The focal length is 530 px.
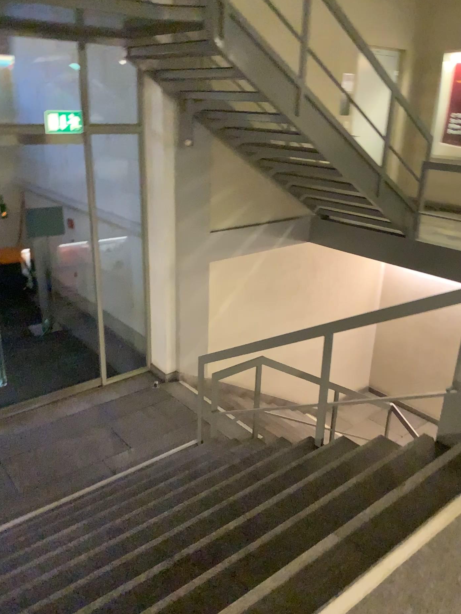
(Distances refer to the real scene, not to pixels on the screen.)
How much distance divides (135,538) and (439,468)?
5.33 ft

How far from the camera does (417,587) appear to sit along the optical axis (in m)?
1.72

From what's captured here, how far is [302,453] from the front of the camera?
3.62 m

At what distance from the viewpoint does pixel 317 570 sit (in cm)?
194

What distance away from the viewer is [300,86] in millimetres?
4420

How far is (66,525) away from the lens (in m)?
3.55

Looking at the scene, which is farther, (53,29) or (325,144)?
(325,144)

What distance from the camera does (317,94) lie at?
15.3 ft

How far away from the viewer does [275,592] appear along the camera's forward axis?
6.20ft

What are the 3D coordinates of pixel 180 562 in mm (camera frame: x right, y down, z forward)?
(-226, 1159, 2416)

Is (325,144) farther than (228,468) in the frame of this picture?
Yes

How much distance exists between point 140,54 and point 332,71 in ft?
5.62

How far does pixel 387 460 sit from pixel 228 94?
3.11 metres

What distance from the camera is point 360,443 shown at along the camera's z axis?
11.3ft

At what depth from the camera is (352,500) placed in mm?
2508

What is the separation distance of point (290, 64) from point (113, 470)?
151 inches

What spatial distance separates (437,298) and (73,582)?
2369 millimetres

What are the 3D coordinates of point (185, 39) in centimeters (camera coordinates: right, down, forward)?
(-32, -193, 379)

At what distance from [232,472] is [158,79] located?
3.47m

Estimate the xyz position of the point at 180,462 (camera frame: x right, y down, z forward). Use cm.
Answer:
(-42, 130, 444)
